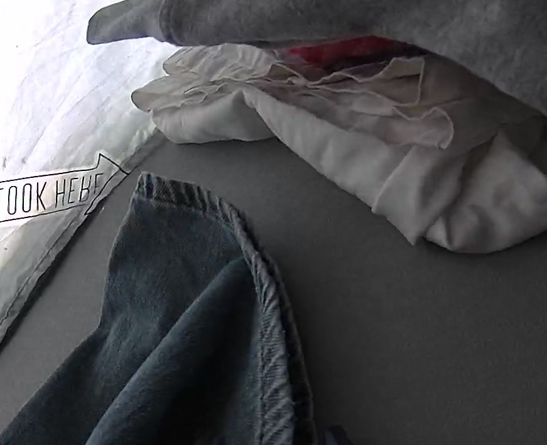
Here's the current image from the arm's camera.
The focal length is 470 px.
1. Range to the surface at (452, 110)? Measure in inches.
approx. 6.1 inches
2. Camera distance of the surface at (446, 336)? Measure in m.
approx. 0.162 metres
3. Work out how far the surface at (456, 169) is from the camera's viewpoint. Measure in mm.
approx. 172 millimetres
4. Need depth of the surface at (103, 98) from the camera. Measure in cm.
approx. 41.0 centimetres
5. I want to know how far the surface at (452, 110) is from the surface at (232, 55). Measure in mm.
approx. 207 millimetres
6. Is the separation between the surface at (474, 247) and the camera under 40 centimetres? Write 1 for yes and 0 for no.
1
